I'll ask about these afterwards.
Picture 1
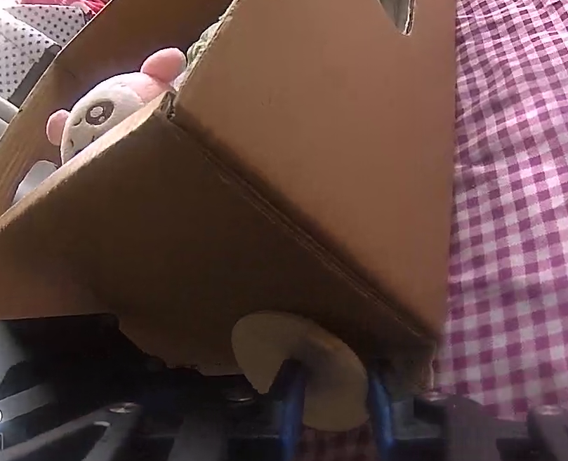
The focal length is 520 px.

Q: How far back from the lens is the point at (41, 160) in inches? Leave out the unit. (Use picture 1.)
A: 18.4
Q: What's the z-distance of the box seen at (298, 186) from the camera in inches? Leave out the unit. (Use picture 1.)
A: 5.0
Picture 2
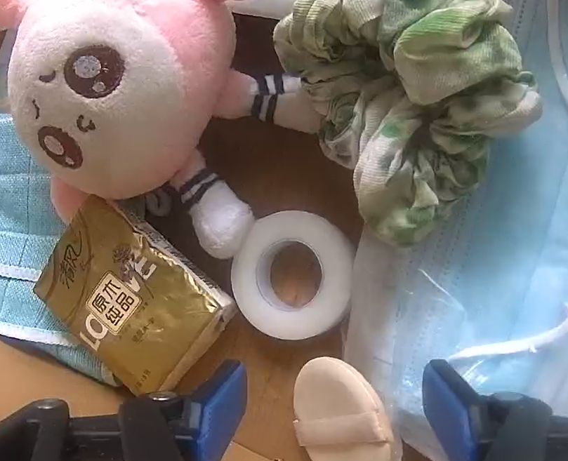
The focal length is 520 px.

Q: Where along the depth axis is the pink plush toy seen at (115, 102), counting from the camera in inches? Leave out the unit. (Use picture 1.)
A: 12.7
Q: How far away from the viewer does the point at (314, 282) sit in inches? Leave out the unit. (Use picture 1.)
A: 5.6
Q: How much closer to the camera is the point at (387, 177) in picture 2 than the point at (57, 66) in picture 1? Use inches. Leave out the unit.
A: 13.2
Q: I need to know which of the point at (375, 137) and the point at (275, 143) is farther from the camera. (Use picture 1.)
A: point at (375, 137)
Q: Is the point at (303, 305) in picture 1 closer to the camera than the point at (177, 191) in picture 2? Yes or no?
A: Yes
